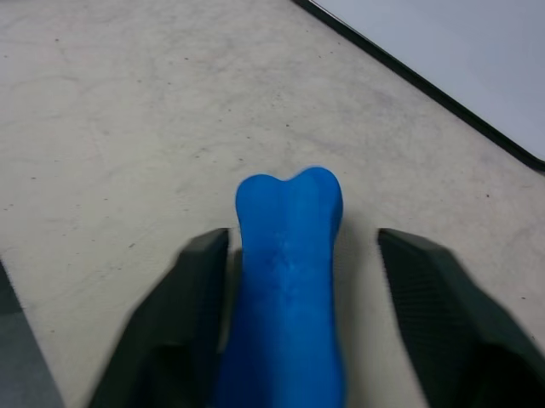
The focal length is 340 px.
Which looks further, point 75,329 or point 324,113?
point 324,113

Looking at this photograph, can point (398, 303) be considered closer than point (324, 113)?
Yes

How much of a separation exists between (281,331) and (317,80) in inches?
4.70

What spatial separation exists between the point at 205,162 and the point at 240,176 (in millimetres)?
15

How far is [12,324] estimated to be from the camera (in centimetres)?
10.0

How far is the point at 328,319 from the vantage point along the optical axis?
0.085 meters

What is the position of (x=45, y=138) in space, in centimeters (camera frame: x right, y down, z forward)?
(-9.0, -2.7, 13.5)

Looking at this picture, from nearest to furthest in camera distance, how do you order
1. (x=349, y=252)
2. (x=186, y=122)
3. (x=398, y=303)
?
(x=398, y=303) < (x=349, y=252) < (x=186, y=122)

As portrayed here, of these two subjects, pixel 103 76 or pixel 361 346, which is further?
pixel 103 76

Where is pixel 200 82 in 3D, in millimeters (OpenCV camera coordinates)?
(-31, -56, 155)

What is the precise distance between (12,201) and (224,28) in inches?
4.96

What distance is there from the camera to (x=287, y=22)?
0.177 m

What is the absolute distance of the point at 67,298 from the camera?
10.4 centimetres

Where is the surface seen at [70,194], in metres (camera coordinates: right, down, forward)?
(-0.073, -0.004, 0.123)

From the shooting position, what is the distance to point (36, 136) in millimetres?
135

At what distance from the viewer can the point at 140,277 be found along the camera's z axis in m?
0.109

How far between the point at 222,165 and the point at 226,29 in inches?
3.36

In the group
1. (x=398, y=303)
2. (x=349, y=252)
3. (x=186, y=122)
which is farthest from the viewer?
(x=186, y=122)

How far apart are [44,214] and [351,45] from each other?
0.158m

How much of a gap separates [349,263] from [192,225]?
5.6 cm

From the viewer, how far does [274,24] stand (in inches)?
6.94

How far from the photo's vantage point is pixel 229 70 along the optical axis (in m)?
0.159

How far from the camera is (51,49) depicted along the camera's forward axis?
15.9 centimetres
